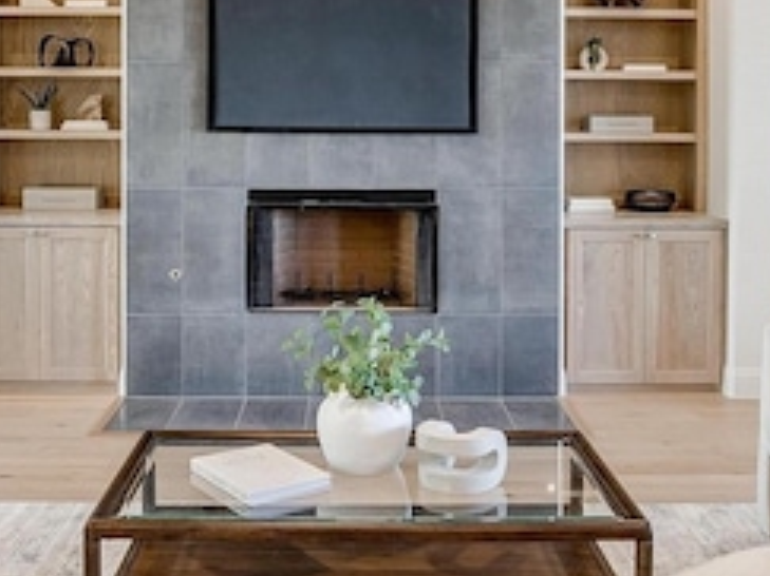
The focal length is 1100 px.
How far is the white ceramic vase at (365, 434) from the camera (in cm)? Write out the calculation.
Edge pixels: (315, 430), (413, 430)
Real size: about 23.3 cm
Size in the image = 413 - 315 = 98 px
Depth = focal length * real size / size in the image = 1100 * 23.3 / 98 = 261.5 cm
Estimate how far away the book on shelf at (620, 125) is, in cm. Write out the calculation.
Edge pixels: (587, 125), (654, 125)
Real size: about 32.4 cm
Size in the image = 654 - 587 = 67 px
Depth = focal length * real size / size in the image = 1100 * 32.4 / 67 = 531.9 cm
